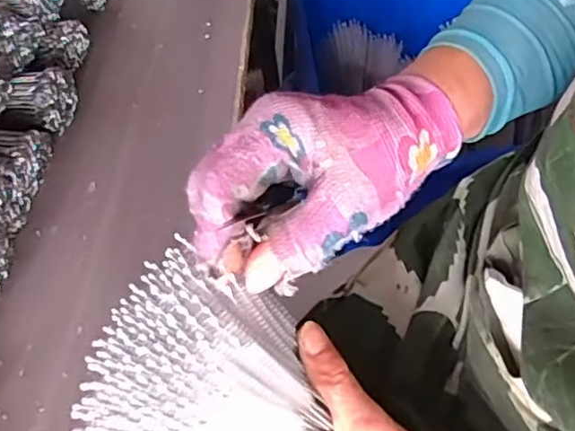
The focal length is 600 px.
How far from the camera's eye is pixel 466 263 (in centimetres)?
42.5

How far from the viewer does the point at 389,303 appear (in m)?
0.428

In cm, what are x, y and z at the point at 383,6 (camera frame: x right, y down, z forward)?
(14.8, -32.6, 88.7)

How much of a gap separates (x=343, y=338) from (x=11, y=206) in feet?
0.780

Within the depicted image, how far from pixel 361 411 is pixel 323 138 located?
0.137 metres

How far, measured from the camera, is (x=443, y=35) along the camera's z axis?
1.056 feet

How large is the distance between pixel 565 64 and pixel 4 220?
35.5cm

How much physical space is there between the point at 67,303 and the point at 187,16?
29.5 centimetres

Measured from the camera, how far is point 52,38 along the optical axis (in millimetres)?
474

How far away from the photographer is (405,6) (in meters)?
0.890

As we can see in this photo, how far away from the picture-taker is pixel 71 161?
0.448m

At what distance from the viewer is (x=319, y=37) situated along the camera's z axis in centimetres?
89.4

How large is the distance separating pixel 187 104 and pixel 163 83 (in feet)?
0.121

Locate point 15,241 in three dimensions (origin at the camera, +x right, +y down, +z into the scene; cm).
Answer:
(-18.4, 1.4, 40.9)

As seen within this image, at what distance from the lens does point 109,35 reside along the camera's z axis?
0.531 metres

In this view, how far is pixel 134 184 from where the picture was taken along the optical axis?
0.435 metres

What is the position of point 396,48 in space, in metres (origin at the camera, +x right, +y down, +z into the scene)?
(0.173, -0.270, 0.922)
